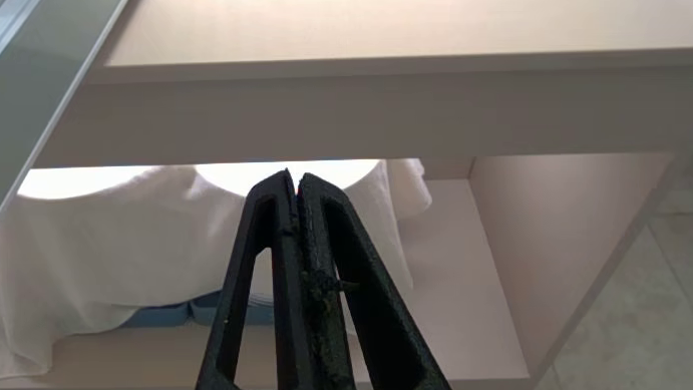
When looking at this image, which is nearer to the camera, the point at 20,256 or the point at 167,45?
the point at 167,45

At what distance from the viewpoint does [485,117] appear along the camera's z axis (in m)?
0.51

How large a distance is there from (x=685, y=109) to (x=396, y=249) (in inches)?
13.79

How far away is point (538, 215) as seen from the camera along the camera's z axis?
0.83 m

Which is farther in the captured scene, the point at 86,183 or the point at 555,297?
the point at 555,297

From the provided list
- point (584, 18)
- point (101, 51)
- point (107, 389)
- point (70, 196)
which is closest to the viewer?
point (101, 51)

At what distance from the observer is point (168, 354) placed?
2.678 feet

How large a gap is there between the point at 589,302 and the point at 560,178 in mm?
139

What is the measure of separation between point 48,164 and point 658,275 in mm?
1349

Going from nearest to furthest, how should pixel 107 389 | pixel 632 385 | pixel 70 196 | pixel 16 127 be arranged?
pixel 16 127 → pixel 70 196 → pixel 107 389 → pixel 632 385

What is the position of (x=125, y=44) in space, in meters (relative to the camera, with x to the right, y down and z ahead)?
(-0.153, -0.105, 0.438)

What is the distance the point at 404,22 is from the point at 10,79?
27.4 cm

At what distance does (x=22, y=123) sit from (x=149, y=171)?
37.1 cm

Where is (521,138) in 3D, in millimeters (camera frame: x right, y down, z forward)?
(130, -42, 530)

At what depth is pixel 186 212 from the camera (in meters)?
0.71

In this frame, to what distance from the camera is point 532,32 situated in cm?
47.8

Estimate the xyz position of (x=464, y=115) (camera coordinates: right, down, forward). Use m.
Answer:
(0.084, -0.057, 0.500)

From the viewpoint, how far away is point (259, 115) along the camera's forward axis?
0.47 meters

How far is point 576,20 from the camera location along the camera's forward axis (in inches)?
19.34

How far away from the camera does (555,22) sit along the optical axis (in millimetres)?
488

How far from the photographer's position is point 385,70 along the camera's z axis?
45.5 cm

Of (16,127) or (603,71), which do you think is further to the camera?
(603,71)

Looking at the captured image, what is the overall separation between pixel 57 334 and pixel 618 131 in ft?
2.21
